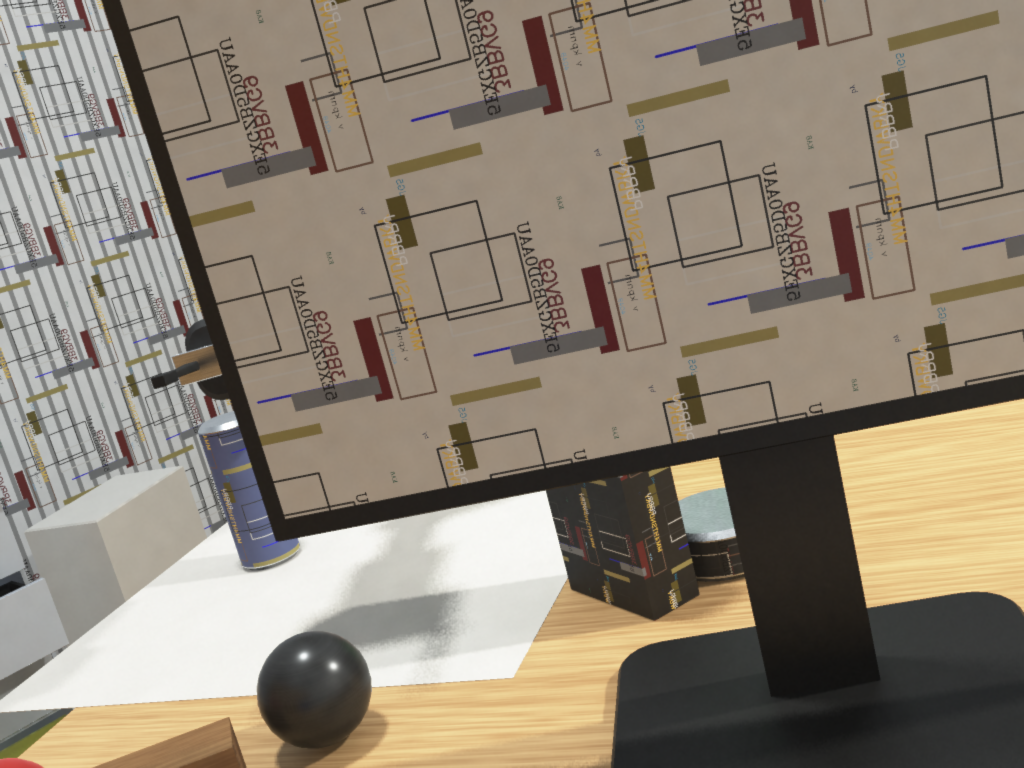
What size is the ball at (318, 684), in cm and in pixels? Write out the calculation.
Actual span ≈ 6.5 cm
Edges: (272, 731), (355, 648)
Span in pixels = √((355 - 272)² + (731 - 648)²) = 117 px
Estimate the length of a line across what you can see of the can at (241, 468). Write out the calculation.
Actual span ≈ 13.9 cm
Edges: (224, 414), (274, 566)
Span in pixels = √((274 - 224)² + (566 - 414)²) = 160 px
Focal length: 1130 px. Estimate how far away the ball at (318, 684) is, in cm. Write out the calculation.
Distance = focal length × actual span / span in pixels = 1130 × 6.5 / 117 = 62.8 cm
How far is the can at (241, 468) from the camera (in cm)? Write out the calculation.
Distance = focal length × actual span / span in pixels = 1130 × 13.9 / 160 = 98.2 cm
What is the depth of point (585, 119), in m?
0.503
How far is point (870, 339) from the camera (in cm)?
51.3
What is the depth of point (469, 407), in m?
0.547
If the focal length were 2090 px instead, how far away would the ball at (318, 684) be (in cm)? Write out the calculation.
Distance = focal length × actual span / span in pixels = 2090 × 6.5 / 117 = 116.1 cm
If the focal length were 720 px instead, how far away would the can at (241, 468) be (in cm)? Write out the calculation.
Distance = focal length × actual span / span in pixels = 720 × 13.9 / 160 = 62.5 cm
